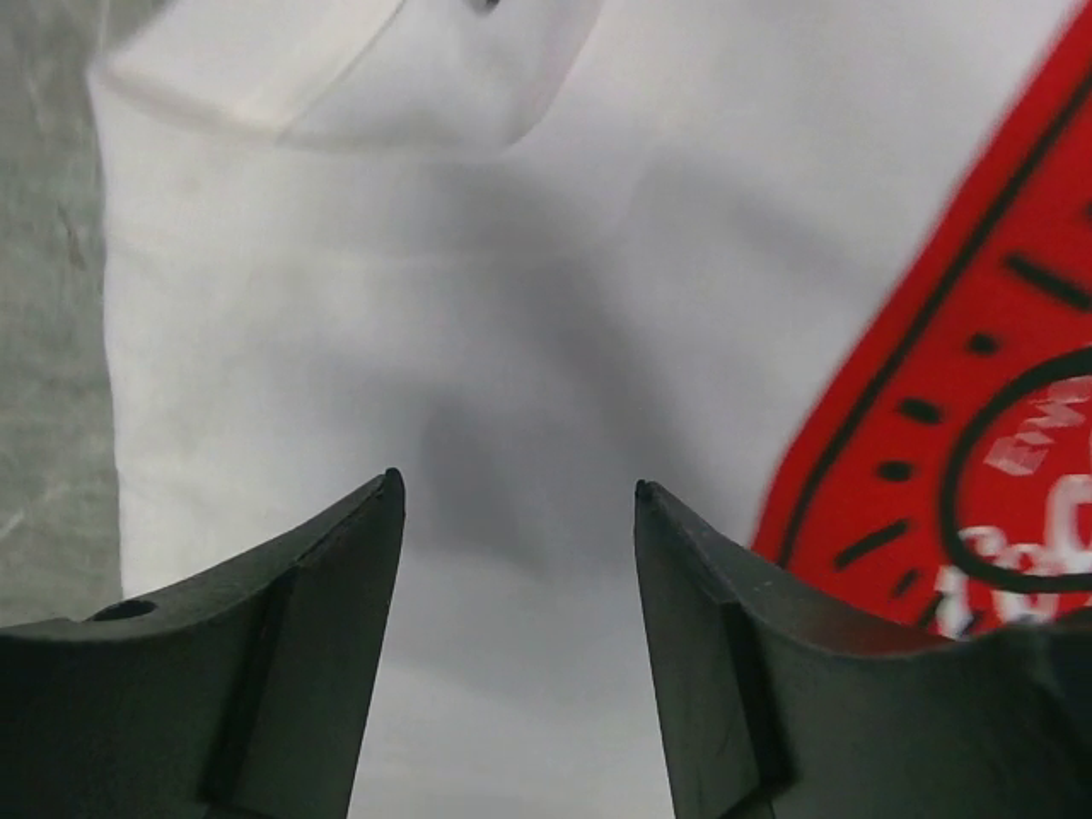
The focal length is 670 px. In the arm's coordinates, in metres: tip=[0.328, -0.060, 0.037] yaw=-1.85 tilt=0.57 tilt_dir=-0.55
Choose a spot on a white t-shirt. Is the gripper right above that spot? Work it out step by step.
White t-shirt: pixel (533, 255)
Where the gripper would land: (507, 456)
Error right in the picture: about 0.007 m
Error up in the picture: about 0.050 m
Picture right, in the arm's axes = (cos(yaw), sin(yaw)) = (cos(-1.85), sin(-1.85)) = (-0.276, -0.961)
Picture up, in the arm's axes = (-sin(yaw), cos(yaw)) = (0.961, -0.276)
Move = error right * picture right + error up * picture up = 0.007 * (-0.276, -0.961) + 0.050 * (0.961, -0.276) = (0.046, -0.021) m
Goal = tip + move = (0.328, -0.060) + (0.046, -0.021) = (0.374, -0.081) m
Distance to move = sqrt(0.046^2 + (-0.021)^2) = 0.051 m
Lined up (within 0.02 m)? 0.051 >= 0.02, so no
